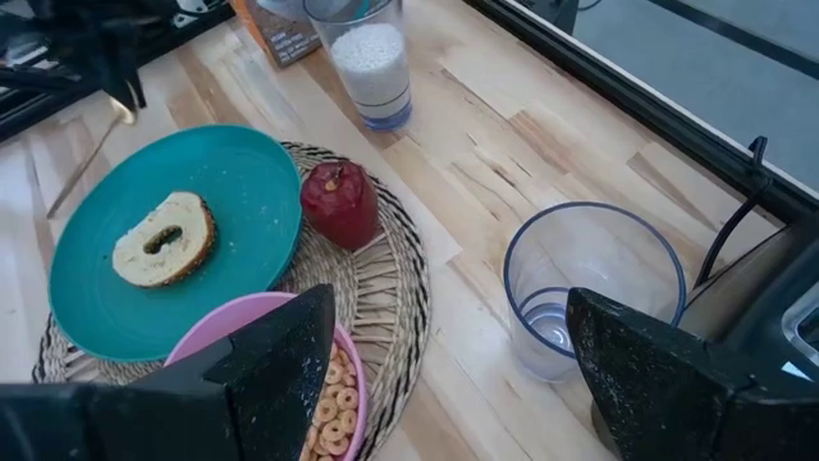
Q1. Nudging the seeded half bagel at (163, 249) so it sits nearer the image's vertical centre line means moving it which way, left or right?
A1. right

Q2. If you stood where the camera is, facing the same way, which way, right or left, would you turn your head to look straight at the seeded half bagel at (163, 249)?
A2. left

